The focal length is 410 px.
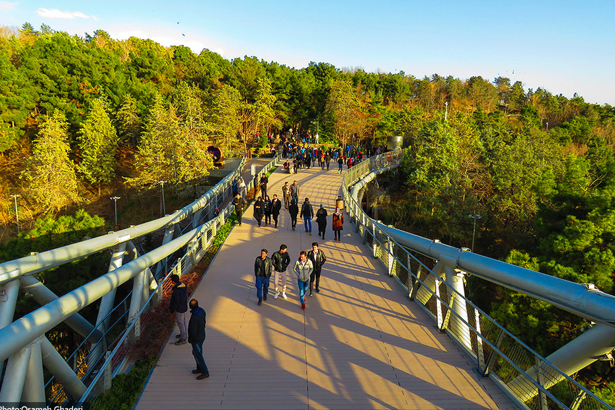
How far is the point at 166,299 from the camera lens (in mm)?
7734

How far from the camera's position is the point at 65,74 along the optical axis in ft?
144

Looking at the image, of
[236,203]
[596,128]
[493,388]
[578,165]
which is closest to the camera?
[493,388]

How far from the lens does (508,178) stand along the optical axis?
28.1m

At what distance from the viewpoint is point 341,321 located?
752cm

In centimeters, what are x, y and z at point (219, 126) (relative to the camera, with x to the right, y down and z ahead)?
(-928, -823, 4237)

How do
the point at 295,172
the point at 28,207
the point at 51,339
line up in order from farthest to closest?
the point at 28,207 > the point at 295,172 > the point at 51,339

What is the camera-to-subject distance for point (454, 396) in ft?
17.7

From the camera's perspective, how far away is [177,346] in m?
6.54

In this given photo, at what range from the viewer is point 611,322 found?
185 inches

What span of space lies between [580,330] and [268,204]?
12508 mm

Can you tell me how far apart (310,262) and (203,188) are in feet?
83.9

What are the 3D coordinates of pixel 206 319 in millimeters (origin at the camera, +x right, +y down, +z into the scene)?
(-1899, 2156, 7599)

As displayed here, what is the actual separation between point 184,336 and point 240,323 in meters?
1.10

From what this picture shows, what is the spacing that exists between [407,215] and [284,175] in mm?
9880

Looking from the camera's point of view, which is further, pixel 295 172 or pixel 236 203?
pixel 295 172

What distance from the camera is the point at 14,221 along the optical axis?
1426 inches

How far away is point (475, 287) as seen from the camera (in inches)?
860

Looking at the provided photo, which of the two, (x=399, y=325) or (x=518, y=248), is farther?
(x=518, y=248)

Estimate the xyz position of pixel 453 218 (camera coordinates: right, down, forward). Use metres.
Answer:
(9.78, 0.91, 27.56)

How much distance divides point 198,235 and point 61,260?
4.37m

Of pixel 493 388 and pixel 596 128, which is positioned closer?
pixel 493 388

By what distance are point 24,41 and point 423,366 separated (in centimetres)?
7348
